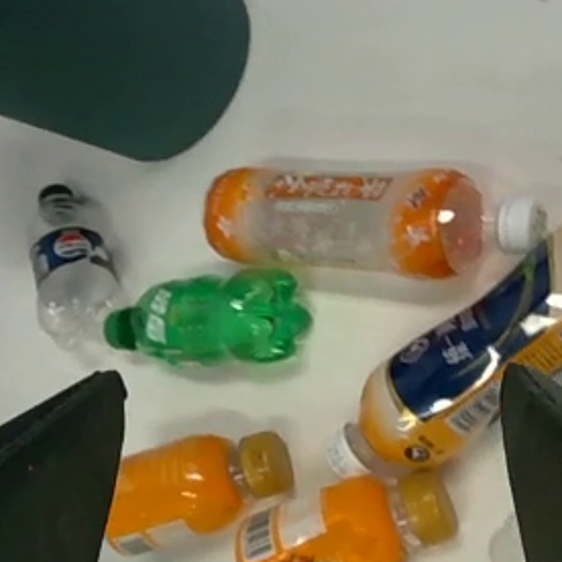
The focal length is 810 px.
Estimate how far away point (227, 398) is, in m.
0.557
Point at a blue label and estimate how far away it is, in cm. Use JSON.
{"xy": [72, 245], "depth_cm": 61.1}
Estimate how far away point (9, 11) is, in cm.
44.9
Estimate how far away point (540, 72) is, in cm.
48.1
